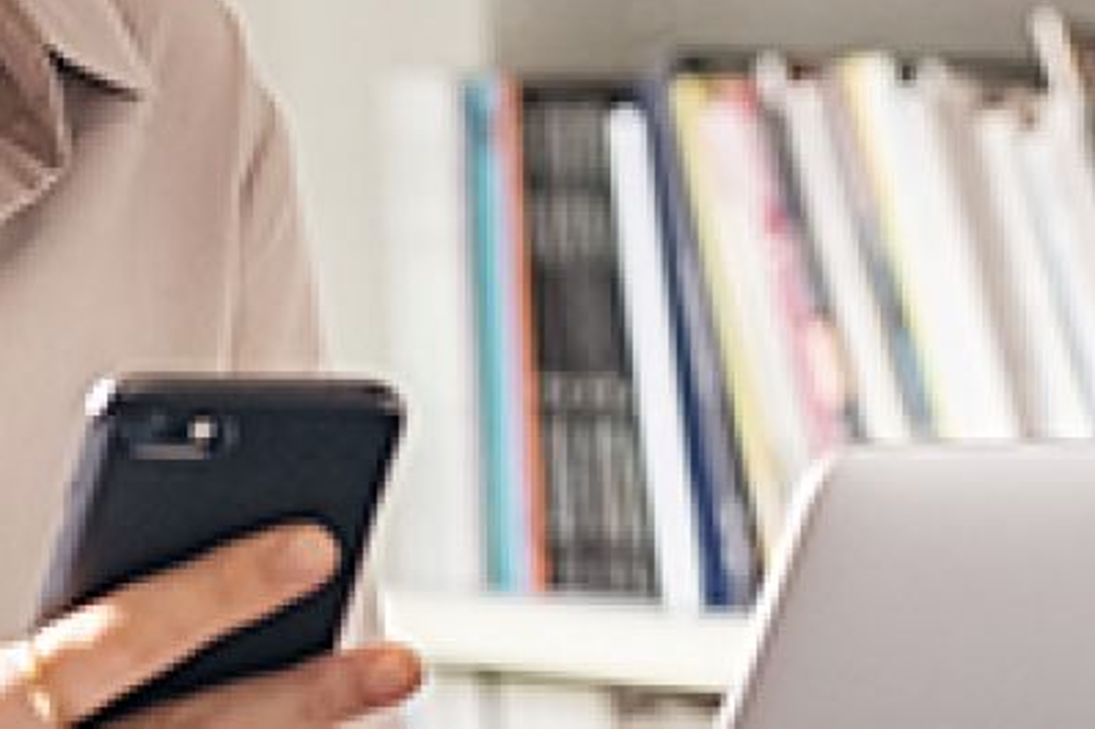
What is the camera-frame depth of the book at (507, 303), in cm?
343.5
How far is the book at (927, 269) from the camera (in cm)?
325.1
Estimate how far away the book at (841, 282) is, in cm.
329.3
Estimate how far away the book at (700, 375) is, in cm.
332.5
